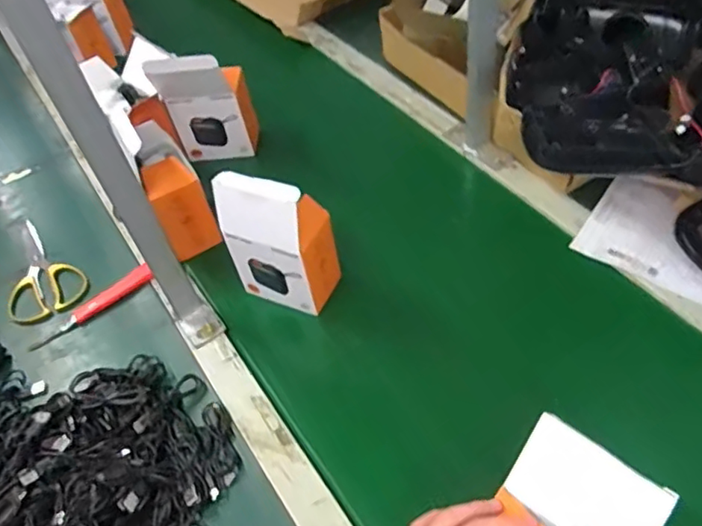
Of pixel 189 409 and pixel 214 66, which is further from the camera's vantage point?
pixel 214 66

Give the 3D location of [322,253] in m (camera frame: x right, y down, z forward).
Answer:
(-0.031, -0.011, 0.652)

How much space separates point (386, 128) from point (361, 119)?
0.048m

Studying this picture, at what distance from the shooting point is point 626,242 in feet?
2.247

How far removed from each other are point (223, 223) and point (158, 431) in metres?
0.214

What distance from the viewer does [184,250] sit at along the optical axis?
751 millimetres

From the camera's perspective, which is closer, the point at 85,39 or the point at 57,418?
the point at 57,418

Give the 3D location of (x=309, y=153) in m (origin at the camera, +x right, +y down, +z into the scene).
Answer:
(-0.064, -0.172, 0.923)

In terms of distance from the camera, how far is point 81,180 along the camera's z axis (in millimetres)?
898

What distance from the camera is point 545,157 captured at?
56.8 cm

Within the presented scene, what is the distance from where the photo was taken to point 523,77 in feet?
2.328

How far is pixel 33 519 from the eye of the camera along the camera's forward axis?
0.515 m

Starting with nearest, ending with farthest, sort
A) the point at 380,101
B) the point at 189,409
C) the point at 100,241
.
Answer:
1. the point at 189,409
2. the point at 100,241
3. the point at 380,101

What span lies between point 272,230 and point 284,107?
46.1 cm

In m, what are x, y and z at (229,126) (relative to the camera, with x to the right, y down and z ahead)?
(-0.170, -0.193, 0.832)

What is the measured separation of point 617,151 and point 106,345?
0.586 metres

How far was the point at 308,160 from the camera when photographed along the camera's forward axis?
0.919 metres

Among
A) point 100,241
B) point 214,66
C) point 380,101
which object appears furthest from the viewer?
point 380,101

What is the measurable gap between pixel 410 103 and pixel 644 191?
0.367 metres

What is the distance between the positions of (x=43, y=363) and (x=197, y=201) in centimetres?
24.9

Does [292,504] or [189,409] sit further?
[189,409]

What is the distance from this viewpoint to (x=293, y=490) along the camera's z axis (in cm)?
55.1

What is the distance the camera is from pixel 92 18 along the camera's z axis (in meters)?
0.986
